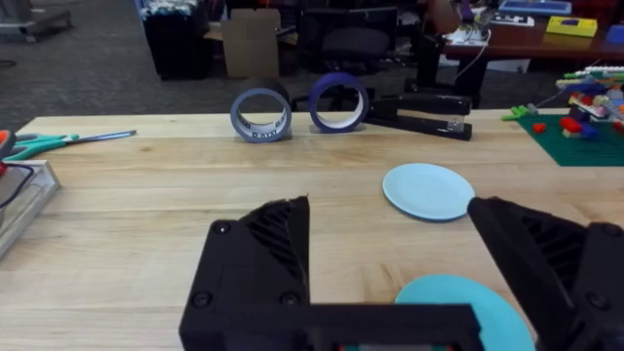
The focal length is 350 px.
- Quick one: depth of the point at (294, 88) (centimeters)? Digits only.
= 285.6
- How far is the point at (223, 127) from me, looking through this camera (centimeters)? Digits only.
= 62.3
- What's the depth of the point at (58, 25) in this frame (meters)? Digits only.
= 4.937
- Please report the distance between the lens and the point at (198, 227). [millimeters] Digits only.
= 421
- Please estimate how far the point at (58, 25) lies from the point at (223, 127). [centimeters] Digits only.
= 582.1
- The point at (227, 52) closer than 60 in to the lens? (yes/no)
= No.
